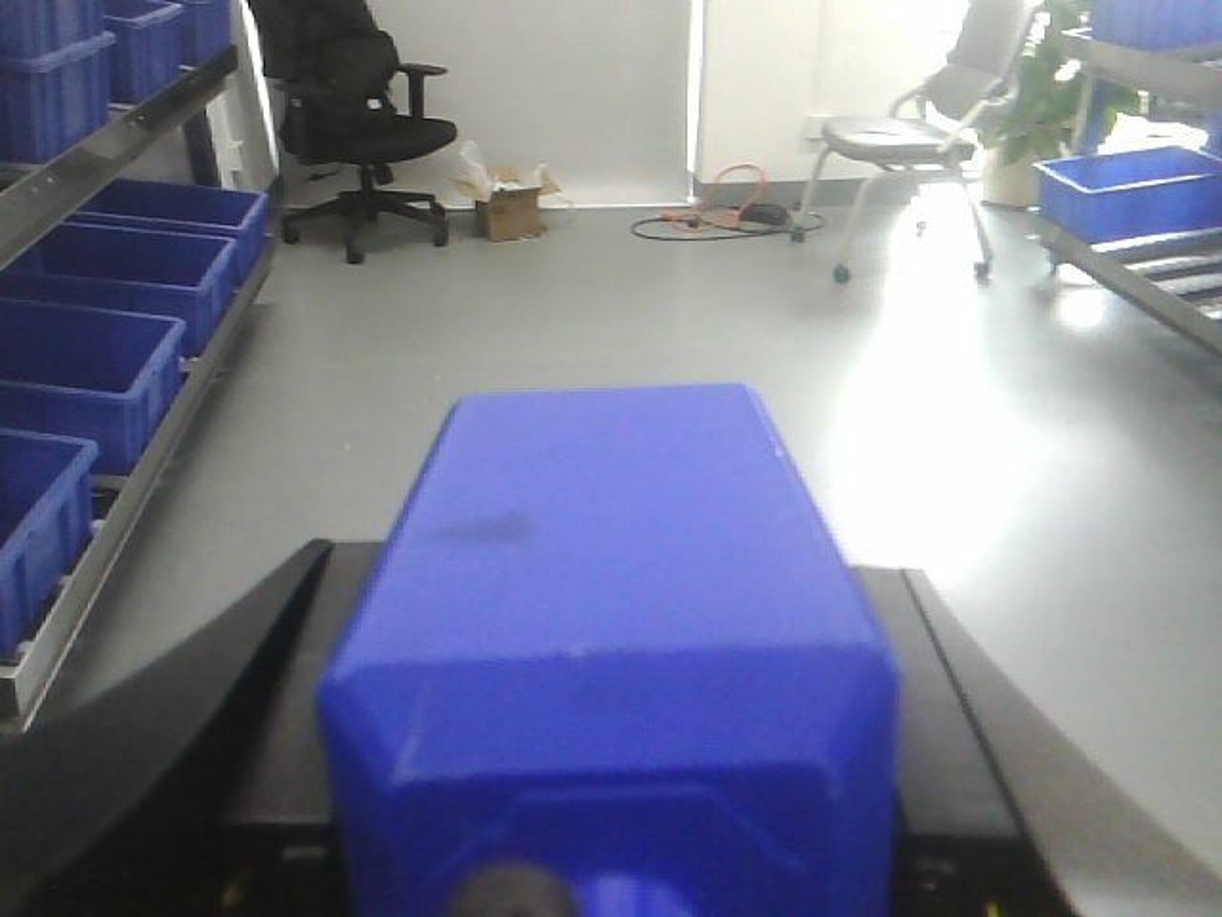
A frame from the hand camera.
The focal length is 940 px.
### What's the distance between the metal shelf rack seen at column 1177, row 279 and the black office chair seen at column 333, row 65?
Approx. 102.9 inches.

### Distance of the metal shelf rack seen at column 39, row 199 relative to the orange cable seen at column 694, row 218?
Approx. 101.9 inches.

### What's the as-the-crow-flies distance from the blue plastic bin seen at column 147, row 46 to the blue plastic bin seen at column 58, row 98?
Approx. 20.0 inches.

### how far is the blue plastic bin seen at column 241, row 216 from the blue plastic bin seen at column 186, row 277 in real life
Approx. 15.5 inches.

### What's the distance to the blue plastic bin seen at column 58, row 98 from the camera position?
Approx. 59.2 inches.

